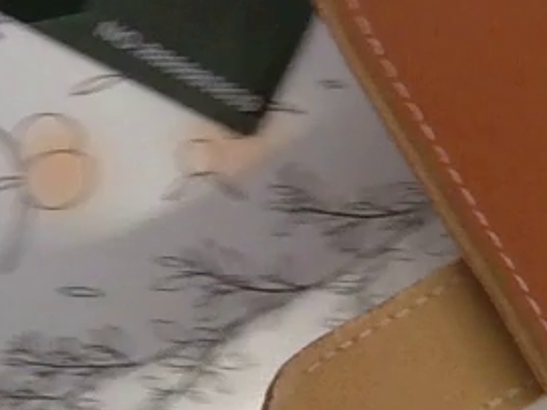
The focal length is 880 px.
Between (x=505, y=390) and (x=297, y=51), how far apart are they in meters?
0.07

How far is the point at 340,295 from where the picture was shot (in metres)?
0.14

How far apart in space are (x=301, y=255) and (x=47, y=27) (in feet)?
0.18

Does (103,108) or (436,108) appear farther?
(103,108)

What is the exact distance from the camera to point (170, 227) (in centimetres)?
13.9

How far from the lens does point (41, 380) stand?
0.13 metres

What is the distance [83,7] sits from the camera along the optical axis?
13.8 cm

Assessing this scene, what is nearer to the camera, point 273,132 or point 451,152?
point 451,152

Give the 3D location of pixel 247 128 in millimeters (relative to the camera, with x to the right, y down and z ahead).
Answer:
(-4, -12, 142)

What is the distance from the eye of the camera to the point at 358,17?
0.10m

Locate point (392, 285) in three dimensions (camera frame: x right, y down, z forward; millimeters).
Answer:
(20, 13, 145)

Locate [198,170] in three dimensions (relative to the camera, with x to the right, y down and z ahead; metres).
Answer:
(-0.012, -0.005, 0.140)

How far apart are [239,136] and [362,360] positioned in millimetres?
49

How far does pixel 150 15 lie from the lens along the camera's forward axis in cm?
14.0

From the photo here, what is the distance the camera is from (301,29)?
0.476 feet

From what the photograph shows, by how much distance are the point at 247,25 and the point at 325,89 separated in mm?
17

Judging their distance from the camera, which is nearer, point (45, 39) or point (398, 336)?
point (398, 336)

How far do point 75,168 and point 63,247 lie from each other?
0.041 feet

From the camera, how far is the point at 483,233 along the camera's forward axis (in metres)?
0.10

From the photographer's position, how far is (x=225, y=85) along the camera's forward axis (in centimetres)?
14.2
